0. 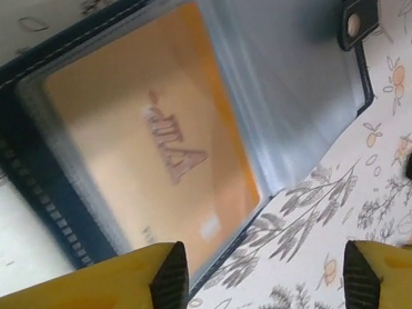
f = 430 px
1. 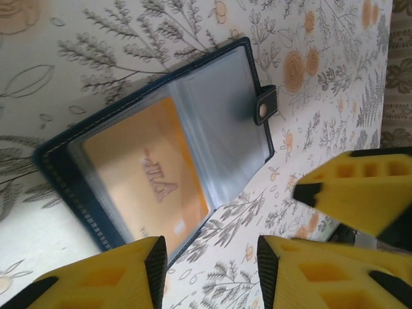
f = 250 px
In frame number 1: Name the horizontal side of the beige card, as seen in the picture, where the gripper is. right
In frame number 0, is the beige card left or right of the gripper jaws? left
